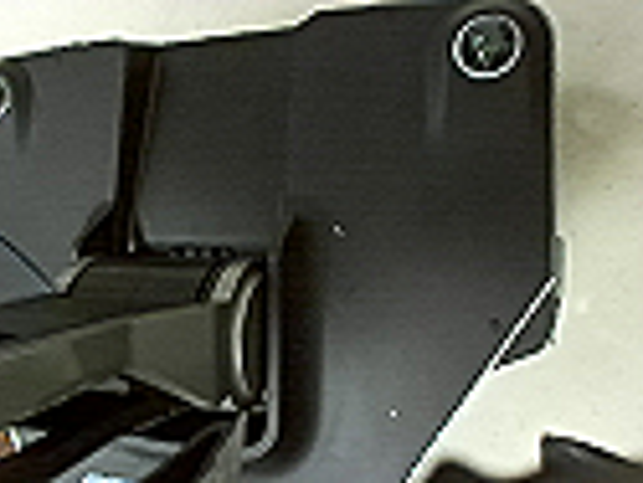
[request] Given point (424, 382) and point (583, 269), return the one closer to the camera.
a. point (424, 382)
b. point (583, 269)
[reply] a
[request] Estimate the camera's range to point (100, 362).
a. 0.491 m
b. 1.868 m
c. 0.958 m
d. 0.252 m
[reply] d
[request] If you stretched a string from point (424, 382) straight to point (100, 100), how long would it be?
a. 0.708 m
b. 1.143 m
c. 1.847 m
d. 0.438 m
[reply] d
[request] For this image, determine the depth of point (414, 382).
a. 0.389 m
b. 0.820 m
[reply] a
[request] Give the depth of point (131, 53) relative to the camera.
a. 0.149 m
b. 0.505 m
c. 0.274 m
[reply] b
[request] I need the actual distance from point (414, 382) to point (131, 53), not the on-screen one.
a. 0.447 m
b. 2.614 m
c. 1.451 m
d. 0.806 m
[reply] a
